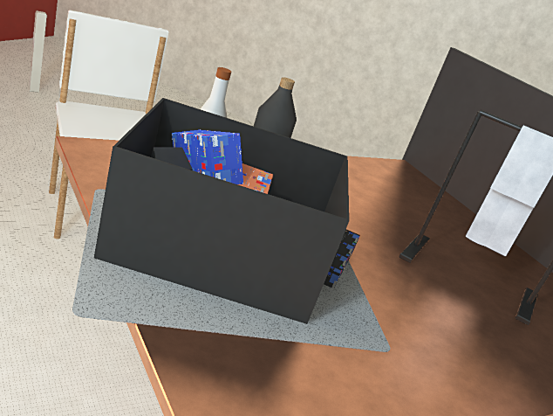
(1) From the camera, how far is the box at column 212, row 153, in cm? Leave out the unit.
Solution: 103
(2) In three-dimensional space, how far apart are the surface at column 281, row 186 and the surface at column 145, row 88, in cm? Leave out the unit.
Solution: 161
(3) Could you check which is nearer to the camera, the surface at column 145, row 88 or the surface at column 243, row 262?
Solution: surface at column 243, row 262
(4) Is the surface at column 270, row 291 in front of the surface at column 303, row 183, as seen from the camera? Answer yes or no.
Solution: yes
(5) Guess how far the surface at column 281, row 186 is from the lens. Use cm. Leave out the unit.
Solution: 126
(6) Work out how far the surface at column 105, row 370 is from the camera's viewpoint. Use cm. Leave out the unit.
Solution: 191
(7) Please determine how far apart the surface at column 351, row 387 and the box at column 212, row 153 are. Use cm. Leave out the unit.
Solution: 46
